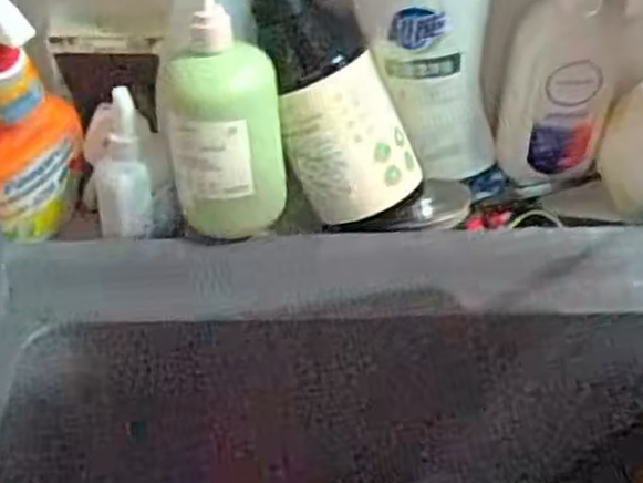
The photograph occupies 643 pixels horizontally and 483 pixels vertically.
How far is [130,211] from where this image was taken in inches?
23.59

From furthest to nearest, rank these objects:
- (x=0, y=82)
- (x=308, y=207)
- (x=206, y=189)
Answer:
1. (x=308, y=207)
2. (x=206, y=189)
3. (x=0, y=82)

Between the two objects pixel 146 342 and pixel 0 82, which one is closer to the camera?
pixel 0 82

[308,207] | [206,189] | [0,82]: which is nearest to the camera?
[0,82]

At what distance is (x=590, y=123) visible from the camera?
64.4cm

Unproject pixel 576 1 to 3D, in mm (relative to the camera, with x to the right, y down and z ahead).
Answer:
(177, -167, 586)

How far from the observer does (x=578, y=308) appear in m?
0.59

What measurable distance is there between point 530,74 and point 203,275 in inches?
10.99

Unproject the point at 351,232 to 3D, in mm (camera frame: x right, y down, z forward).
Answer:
(21, -7, 600)

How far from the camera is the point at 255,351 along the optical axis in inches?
23.37

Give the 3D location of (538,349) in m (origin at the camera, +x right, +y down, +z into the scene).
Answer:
(0.148, 0.073, 0.601)

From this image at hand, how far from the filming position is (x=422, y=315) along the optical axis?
0.58 metres

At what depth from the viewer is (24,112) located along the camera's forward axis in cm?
53.3

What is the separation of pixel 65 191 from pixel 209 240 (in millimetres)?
126

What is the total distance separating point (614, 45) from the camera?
0.60 meters

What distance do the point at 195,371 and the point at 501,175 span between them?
11.49 inches

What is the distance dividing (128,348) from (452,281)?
227 millimetres

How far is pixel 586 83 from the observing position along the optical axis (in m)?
0.62

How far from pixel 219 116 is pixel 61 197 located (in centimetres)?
17.1

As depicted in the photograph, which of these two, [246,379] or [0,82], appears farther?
[246,379]

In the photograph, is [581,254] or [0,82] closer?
[0,82]

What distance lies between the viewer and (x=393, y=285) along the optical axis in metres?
0.58

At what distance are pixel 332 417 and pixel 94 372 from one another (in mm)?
174
